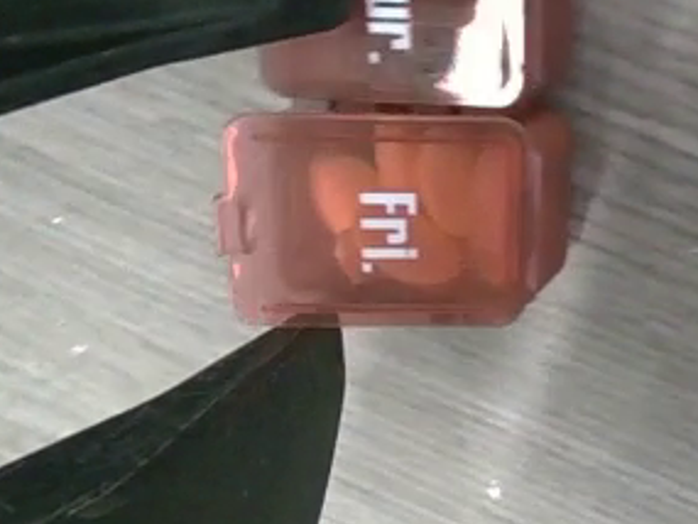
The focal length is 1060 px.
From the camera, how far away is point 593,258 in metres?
0.161

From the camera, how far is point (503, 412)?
0.575ft

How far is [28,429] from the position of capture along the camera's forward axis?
0.214m

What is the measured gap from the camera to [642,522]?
0.172m

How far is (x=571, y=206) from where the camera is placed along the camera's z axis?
160mm

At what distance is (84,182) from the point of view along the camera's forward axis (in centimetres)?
19.2

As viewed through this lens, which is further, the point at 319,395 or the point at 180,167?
the point at 180,167

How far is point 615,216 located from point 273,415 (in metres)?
0.063

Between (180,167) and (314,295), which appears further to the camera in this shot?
(180,167)

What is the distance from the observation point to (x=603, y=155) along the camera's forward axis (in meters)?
0.156

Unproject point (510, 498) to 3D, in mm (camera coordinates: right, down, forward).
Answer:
(28, 40, 180)

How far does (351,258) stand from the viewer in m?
0.144

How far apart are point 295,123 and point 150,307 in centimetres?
6.6

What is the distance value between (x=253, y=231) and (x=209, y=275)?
4.5 cm

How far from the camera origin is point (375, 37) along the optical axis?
0.141 m

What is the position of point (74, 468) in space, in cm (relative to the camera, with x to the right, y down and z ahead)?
(-2.3, 1.8, 10.0)

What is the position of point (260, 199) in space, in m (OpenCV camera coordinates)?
(-0.011, -0.008, 0.144)

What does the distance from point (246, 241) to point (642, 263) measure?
5.9 centimetres

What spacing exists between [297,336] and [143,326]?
60mm
